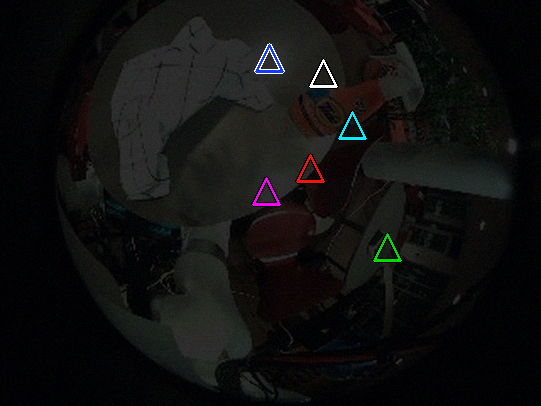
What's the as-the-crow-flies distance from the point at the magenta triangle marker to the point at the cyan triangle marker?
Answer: approximately 23.9 cm
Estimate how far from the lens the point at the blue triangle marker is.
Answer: approximately 28.0 cm
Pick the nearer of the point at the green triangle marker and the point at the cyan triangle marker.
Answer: the point at the cyan triangle marker
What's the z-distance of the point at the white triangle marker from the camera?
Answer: approximately 36.2 cm
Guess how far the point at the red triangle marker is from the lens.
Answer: approximately 35.6 cm
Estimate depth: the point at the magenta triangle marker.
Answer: approximately 30.5 cm
